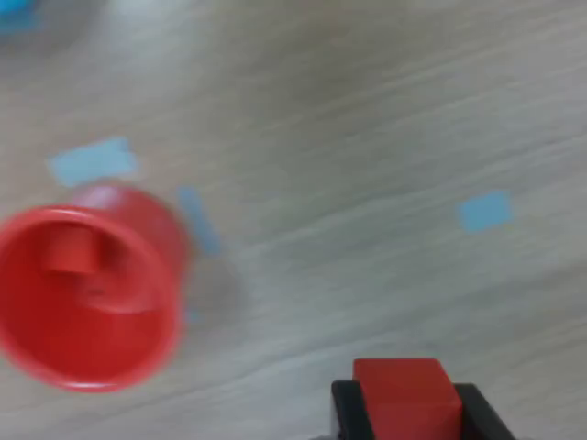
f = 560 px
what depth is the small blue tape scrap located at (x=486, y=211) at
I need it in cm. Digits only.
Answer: 32.3
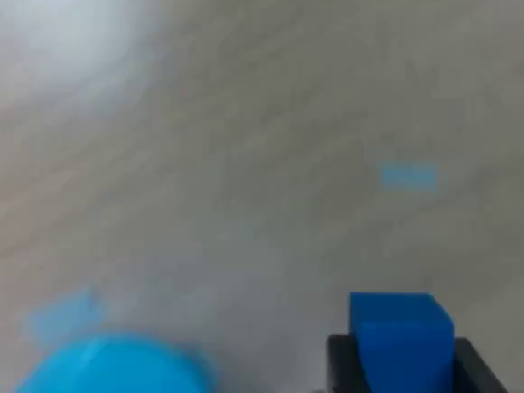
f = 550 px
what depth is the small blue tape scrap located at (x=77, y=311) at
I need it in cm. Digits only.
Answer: 24.1
